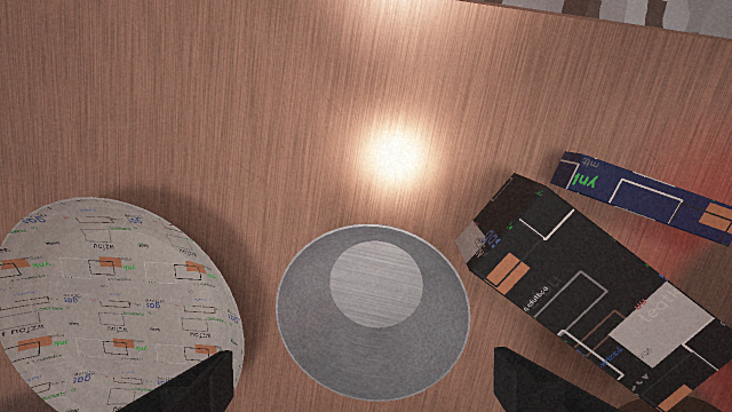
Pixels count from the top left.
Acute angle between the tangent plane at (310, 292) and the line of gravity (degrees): 33°
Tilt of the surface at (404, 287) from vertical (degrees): 90°
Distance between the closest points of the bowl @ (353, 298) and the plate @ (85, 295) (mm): 34 mm
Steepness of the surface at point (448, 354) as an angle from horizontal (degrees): 72°
